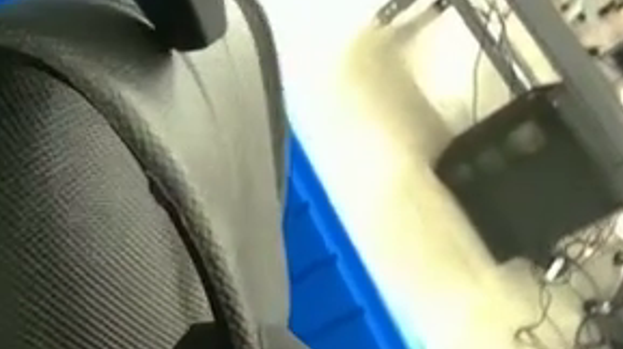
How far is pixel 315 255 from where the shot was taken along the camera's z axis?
1.289 ft

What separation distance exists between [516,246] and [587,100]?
57.6 cm

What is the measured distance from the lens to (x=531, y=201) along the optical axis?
2712 mm

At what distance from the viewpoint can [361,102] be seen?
107.48 inches

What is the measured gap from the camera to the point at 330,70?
2706 mm

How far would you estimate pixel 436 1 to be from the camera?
3595 millimetres

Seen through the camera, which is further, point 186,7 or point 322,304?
point 322,304

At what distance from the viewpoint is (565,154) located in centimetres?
261.3

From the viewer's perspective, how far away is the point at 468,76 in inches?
136.38

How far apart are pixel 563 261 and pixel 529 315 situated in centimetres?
29.3

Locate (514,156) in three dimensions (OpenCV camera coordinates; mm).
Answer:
(707, -59, 2698)

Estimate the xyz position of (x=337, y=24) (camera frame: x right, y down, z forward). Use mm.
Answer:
(88, -595, 2935)

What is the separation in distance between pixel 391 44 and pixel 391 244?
3.627ft

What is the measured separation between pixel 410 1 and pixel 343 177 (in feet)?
3.81

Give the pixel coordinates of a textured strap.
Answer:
[173,184]

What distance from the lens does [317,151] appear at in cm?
238.4

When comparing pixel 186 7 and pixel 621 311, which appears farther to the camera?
pixel 621 311

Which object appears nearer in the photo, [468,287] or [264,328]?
[264,328]
